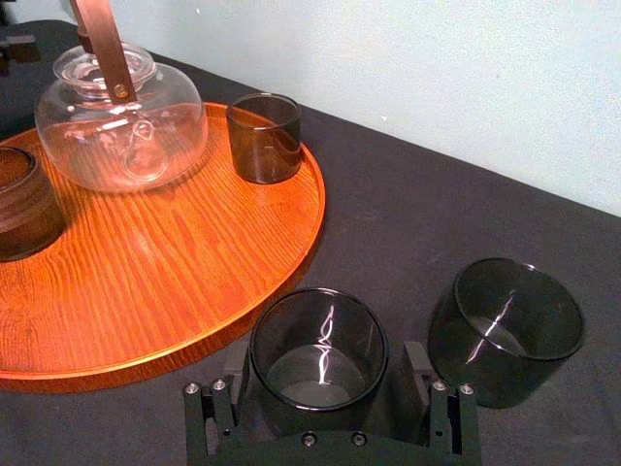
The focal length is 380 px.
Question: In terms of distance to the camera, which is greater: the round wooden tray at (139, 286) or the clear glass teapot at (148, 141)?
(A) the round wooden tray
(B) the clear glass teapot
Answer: B

